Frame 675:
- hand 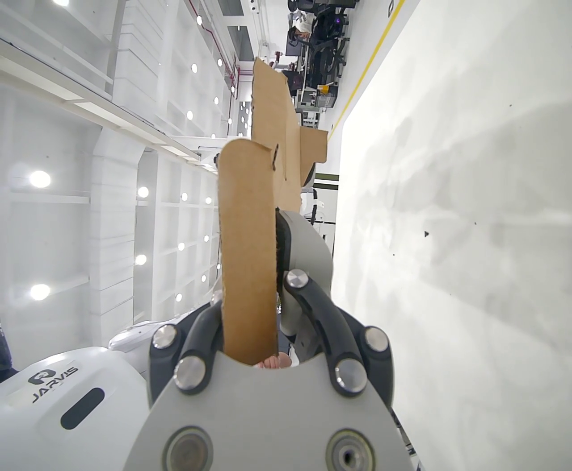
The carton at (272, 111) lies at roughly 0.13 m from the camera.
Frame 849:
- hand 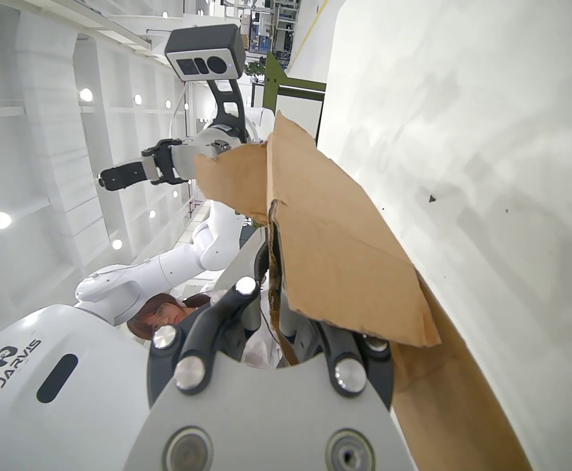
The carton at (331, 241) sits 0.09 m from the camera.
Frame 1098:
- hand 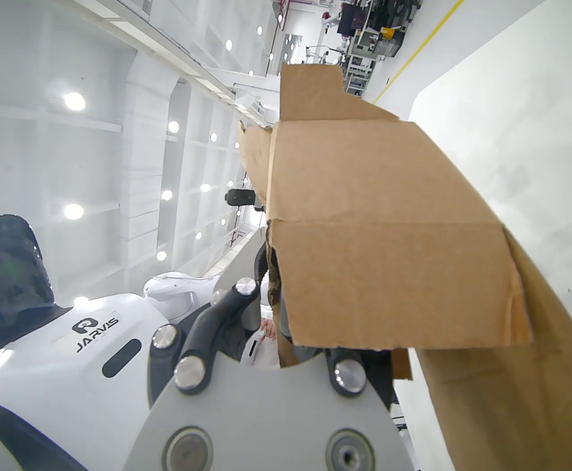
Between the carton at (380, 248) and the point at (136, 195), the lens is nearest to the carton at (380, 248).
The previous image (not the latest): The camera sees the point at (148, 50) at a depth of 3.62 m.
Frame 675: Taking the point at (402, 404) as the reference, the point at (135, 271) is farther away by 3.96 m.
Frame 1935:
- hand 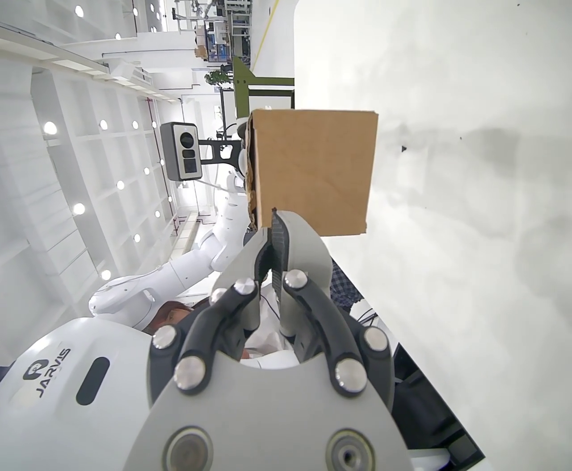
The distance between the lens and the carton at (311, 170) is 0.14 m.
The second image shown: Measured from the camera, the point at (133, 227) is 4.36 m away.
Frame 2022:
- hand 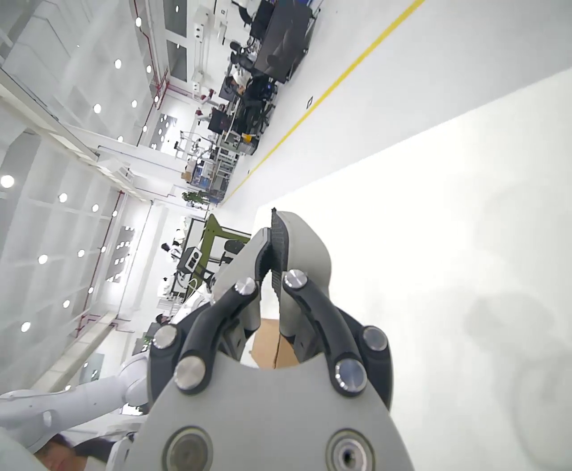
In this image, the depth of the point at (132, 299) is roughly 5.12 m.
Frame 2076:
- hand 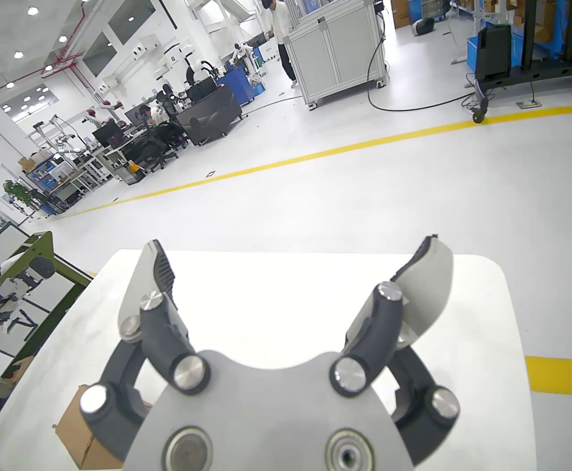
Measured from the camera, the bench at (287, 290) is 0.35 m away.
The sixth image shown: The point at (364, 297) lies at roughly 0.29 m from the camera.
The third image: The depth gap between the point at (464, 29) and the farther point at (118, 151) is 2.33 m.
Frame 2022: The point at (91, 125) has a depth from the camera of 4.11 m.
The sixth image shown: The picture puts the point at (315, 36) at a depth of 2.32 m.
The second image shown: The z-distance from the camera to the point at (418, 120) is 0.23 m.
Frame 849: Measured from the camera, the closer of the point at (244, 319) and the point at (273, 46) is the point at (244, 319).
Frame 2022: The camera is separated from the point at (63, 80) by 3.28 m.
